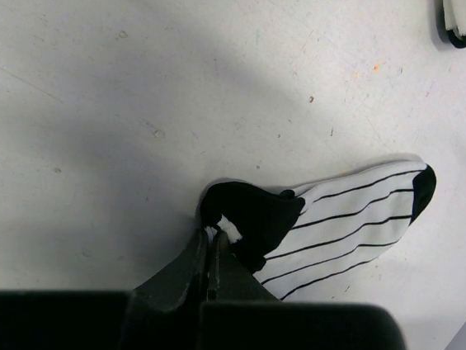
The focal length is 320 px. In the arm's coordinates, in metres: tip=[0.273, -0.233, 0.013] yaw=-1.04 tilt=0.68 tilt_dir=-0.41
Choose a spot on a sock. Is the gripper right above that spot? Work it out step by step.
Sock: at (301, 237)
Where the gripper would land: (206, 230)
Gap right in the picture ≈ 0.060 m
Gap up in the picture ≈ -0.024 m
Picture right, in the arm's axes = (cos(yaw), sin(yaw)) = (cos(-1.04), sin(-1.04)) = (0.506, -0.862)
Picture up, in the arm's axes = (-sin(yaw), cos(yaw)) = (0.862, 0.506)
Move = gap right × picture right + gap up × picture up = 0.060 × (0.506, -0.862) + (-0.024) × (0.862, 0.506) = (0.010, -0.064) m
Goal = tip + move = (0.273, -0.233) + (0.010, -0.064) = (0.283, -0.297) m
Length of the move = √(0.010² + (-0.064)²) = 0.065 m
Lined up (within 0.02 m)? 0.065 ≥ 0.02, so no
